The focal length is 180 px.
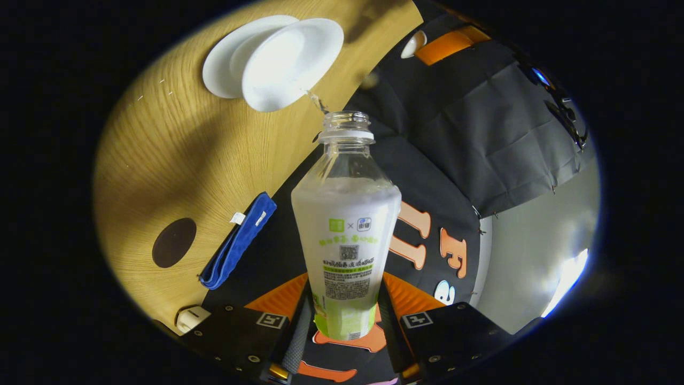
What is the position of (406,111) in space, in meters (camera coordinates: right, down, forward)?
(0.315, -0.482, 0.714)

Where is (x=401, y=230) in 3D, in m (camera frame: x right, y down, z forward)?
(0.241, 0.159, 0.671)

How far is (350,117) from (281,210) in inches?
20.50

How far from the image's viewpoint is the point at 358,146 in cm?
8.9

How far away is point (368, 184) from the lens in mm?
79

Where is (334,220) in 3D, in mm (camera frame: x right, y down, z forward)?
(-4, 12, 74)

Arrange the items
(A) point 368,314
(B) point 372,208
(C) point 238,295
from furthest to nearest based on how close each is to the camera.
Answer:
(C) point 238,295, (A) point 368,314, (B) point 372,208

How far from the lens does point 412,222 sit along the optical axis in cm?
71.1

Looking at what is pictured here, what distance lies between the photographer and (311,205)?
0.075 metres

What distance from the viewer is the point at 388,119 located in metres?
0.726

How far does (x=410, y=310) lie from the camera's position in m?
0.070

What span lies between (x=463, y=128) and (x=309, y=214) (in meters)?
1.090

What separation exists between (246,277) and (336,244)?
513 mm

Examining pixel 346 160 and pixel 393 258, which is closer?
pixel 346 160

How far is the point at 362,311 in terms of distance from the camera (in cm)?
9.8

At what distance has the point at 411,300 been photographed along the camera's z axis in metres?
0.081

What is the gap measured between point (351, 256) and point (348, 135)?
2.75 inches

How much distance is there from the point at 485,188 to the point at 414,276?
91.2cm

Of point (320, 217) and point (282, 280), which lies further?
point (282, 280)

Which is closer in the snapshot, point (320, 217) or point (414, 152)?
point (320, 217)

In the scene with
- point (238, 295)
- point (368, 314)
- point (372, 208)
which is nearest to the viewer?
point (372, 208)

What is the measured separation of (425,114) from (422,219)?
611 millimetres

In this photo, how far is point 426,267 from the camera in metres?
0.658
